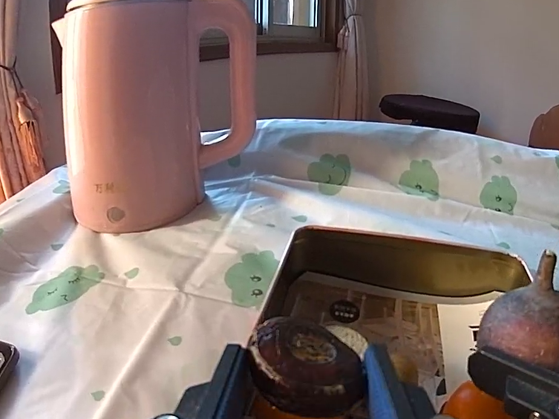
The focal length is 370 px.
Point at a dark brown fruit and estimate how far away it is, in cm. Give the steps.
Location: (303, 370)
Edges: (252, 367), (361, 367)
Size in pixels = 361 - 252 = 109 px
True size ≈ 3.4 cm
Distance from the camera = focal length · true size / size in pixels = 370 · 3.4 / 109 = 11.5 cm
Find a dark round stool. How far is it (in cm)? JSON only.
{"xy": [434, 113], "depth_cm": 180.1}
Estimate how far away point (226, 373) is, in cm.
9.8
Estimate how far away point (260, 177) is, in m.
0.379
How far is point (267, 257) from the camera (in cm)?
27.5
